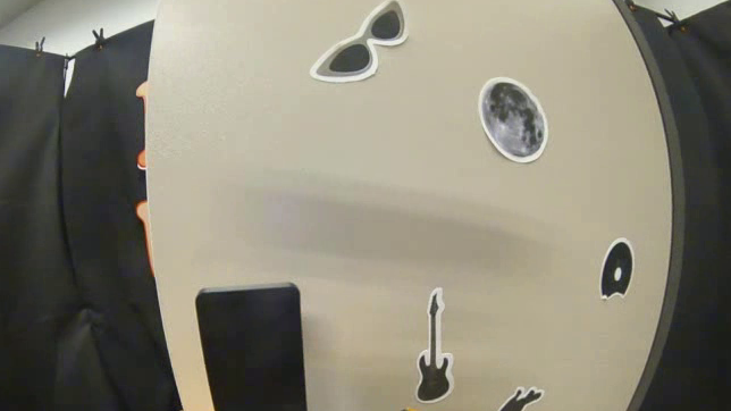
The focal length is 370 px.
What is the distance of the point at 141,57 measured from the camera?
3.423 ft

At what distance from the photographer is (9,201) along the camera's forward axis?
827mm

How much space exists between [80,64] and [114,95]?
0.378 m

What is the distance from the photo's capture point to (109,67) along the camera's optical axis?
1.067 meters

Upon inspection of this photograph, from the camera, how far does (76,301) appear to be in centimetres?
97.6

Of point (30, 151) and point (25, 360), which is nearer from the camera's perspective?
point (25, 360)

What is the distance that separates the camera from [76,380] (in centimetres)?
86.6

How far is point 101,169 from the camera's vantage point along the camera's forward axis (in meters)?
1.016

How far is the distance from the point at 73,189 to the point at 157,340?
2.278 ft

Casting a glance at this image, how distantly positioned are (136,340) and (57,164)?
0.825 meters

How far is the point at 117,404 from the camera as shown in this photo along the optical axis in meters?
0.905

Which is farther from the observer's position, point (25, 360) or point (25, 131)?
point (25, 131)

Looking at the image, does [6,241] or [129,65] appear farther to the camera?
[129,65]

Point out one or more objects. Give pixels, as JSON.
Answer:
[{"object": "small black disc", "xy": [618, 269]}, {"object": "black guitar", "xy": [436, 363]}, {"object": "round moon", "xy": [514, 118]}]

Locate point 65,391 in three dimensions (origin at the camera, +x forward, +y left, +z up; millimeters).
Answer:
(824, 1046, -710)

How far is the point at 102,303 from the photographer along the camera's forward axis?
0.978 metres

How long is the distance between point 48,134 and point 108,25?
640mm

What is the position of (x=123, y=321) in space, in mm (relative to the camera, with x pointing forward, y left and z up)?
(968, 786, -412)
